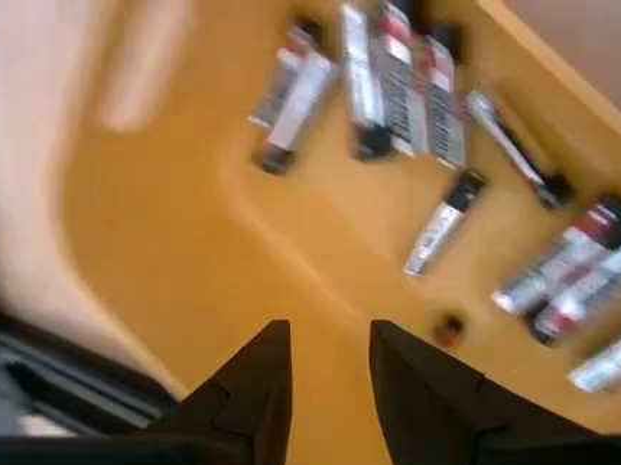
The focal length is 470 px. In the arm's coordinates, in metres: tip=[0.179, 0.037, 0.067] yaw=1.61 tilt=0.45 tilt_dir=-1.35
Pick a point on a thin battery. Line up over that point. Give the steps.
Thin battery: pixel (448, 217)
Spot straight below the gripper: (411, 233)
Offset right in the picture: about 0.013 m
Offset up in the picture: about 0.010 m
Picture right, in the arm's axes = (cos(yaw), sin(yaw)) = (cos(1.61), sin(1.61)) = (-0.039, 0.999)
Picture up, in the arm's axes = (-sin(yaw), cos(yaw)) = (-0.999, -0.039)
Move = offset right * picture right + offset up * picture up = 0.013 * (-0.039, 0.999) + 0.010 * (-0.999, -0.039) = (-0.010, 0.013) m
New position = tip + move = (0.179, 0.037) + (-0.010, 0.013) = (0.169, 0.050) m
Length of the move = sqrt((-0.010)^2 + 0.013^2) = 0.016 m
Lined up before the move (within 0.02 m)? 0.016 < 0.02, so yes
